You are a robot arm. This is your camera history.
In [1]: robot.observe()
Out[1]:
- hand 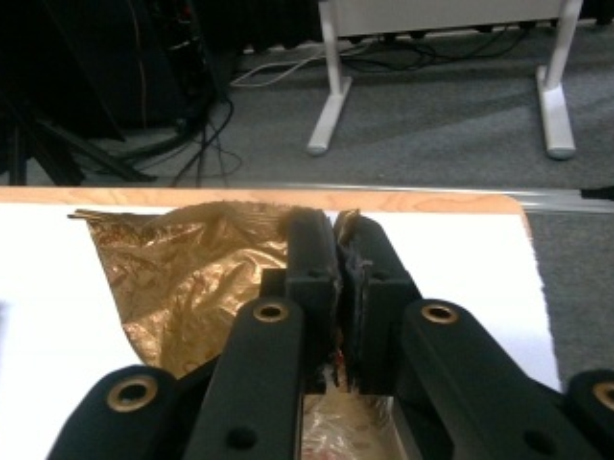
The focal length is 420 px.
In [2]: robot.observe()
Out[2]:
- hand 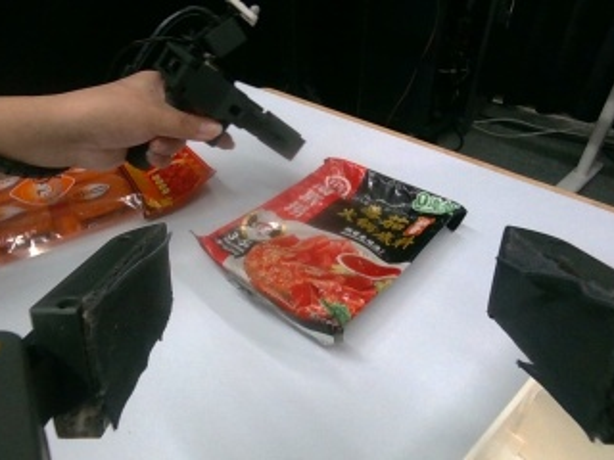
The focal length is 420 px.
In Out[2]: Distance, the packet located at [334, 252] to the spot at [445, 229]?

approx 0.13 m

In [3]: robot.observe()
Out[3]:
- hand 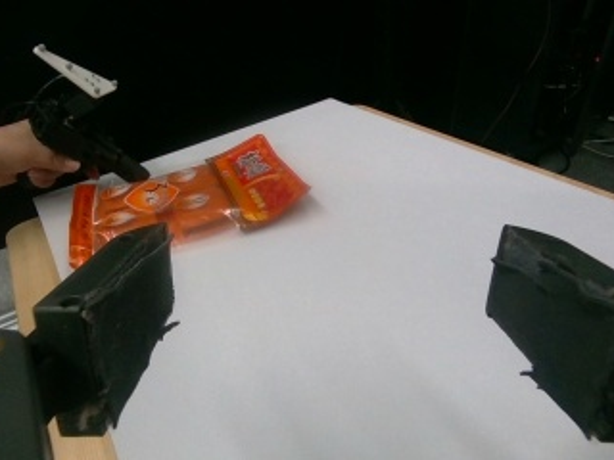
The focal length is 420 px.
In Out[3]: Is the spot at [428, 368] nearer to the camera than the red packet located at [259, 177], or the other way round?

It's the spot at [428, 368].

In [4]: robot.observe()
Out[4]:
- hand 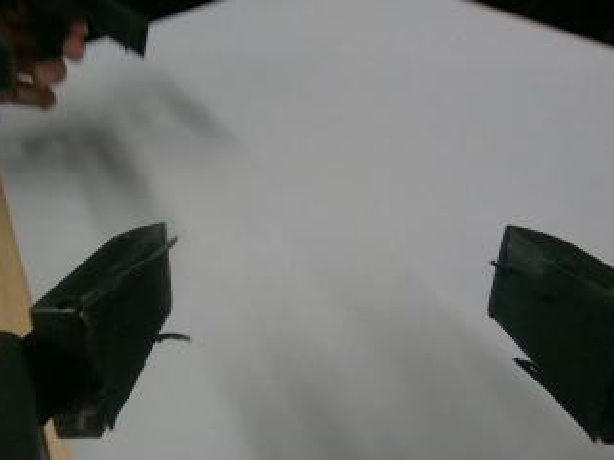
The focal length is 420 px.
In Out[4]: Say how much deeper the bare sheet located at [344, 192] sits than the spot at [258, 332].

0.07 m, approximately.

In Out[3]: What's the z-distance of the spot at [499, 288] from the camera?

That's 0.10 m.

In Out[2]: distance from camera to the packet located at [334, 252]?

0.34 m from the camera.

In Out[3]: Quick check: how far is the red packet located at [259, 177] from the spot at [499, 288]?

About 0.44 m, straight-line.

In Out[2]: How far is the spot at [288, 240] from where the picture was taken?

About 0.35 m from the camera.

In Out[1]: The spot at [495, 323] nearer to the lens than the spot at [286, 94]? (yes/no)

Yes.

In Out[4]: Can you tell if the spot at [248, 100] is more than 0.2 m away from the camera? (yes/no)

Yes.

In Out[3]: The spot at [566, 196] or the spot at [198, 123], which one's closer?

Looks like the spot at [566, 196].

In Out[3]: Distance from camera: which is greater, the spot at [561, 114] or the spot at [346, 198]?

That would be the spot at [561, 114].

